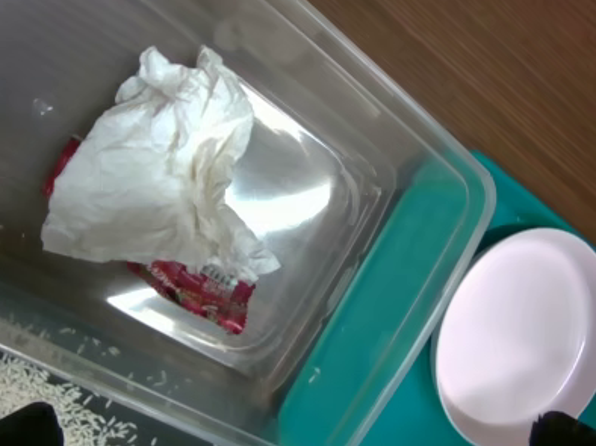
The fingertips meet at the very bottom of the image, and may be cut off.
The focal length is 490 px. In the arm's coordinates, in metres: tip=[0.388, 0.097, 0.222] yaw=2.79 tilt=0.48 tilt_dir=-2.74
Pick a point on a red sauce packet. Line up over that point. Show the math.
Red sauce packet: pixel (207, 292)
Spot straight below the gripper: (177, 274)
Gap right in the picture ≈ 0.017 m
Gap up in the picture ≈ -0.012 m
Picture right, in the arm's axes = (cos(yaw), sin(yaw)) = (cos(2.79), sin(2.79)) = (-0.939, 0.344)
Picture up, in the arm's axes = (-sin(yaw), cos(yaw)) = (-0.344, -0.939)
Move = gap right * picture right + gap up * picture up = 0.017 * (-0.939, 0.344) + (-0.012) * (-0.344, -0.939) = (-0.012, 0.017) m
New position = tip + move = (0.388, 0.097) + (-0.012, 0.017) = (0.376, 0.114) m
Length of the move = sqrt((-0.012)^2 + 0.017^2) = 0.021 m
Lined up to begin with (within 0.02 m)? 0.021 >= 0.02, so no
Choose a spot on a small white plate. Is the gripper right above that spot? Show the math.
Small white plate: pixel (524, 337)
Spot straight below the gripper: (177, 274)
Gap right in the picture ≈ 0.292 m
Gap up in the picture ≈ -0.075 m
Picture right, in the arm's axes = (cos(yaw), sin(yaw)) = (cos(2.79), sin(2.79)) = (-0.939, 0.344)
Picture up, in the arm's axes = (-sin(yaw), cos(yaw)) = (-0.344, -0.939)
Move = gap right * picture right + gap up * picture up = 0.292 * (-0.939, 0.344) + (-0.075) * (-0.344, -0.939) = (-0.248, 0.171) m
New position = tip + move = (0.388, 0.097) + (-0.248, 0.171) = (0.140, 0.268) m
Length of the move = sqrt((-0.248)^2 + 0.171^2) = 0.301 m
Lined up (within 0.02 m)? 0.301 >= 0.02, so no
